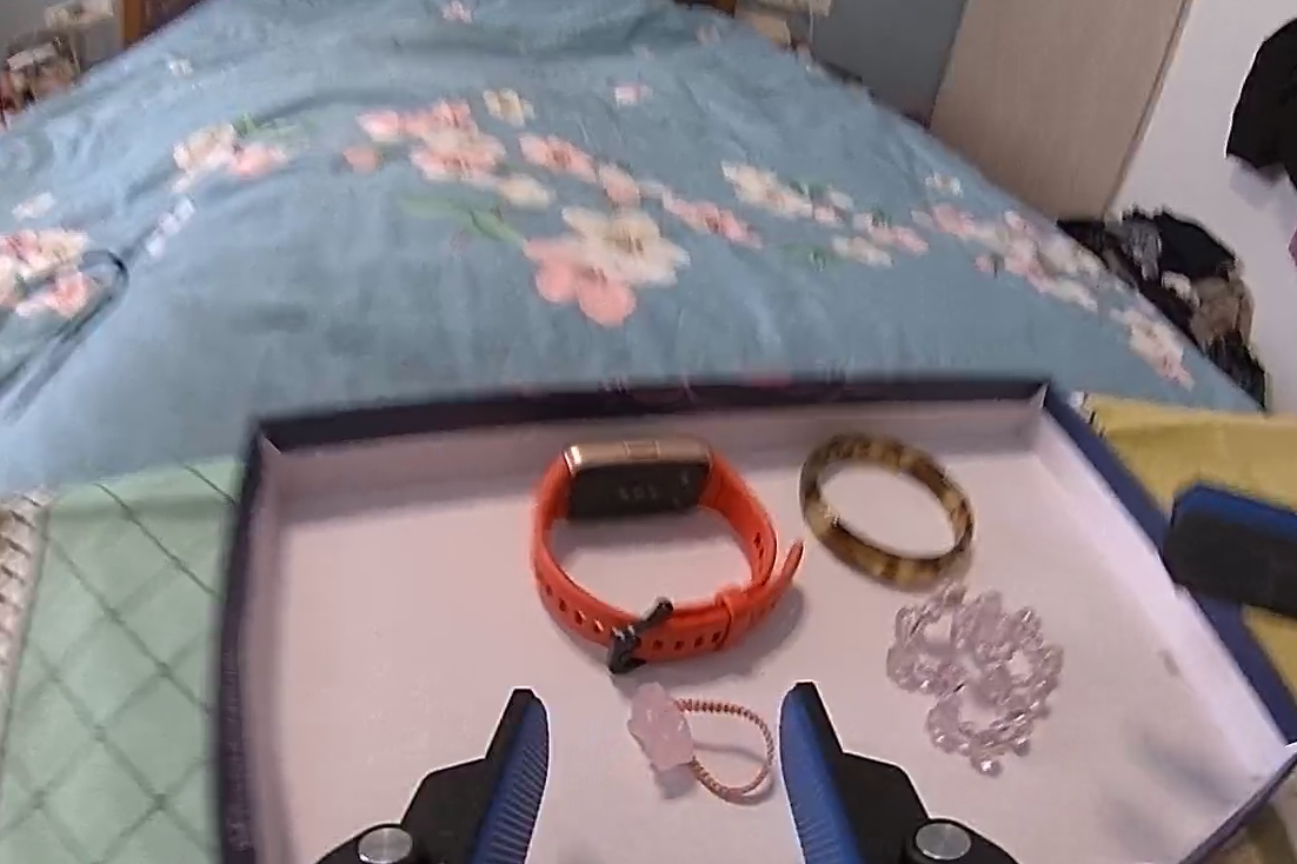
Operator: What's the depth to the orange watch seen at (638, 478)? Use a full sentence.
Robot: From the viewpoint of this photo, the orange watch seen at (638, 478) is 20.1 cm away.
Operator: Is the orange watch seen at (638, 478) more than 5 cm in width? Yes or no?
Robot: Yes.
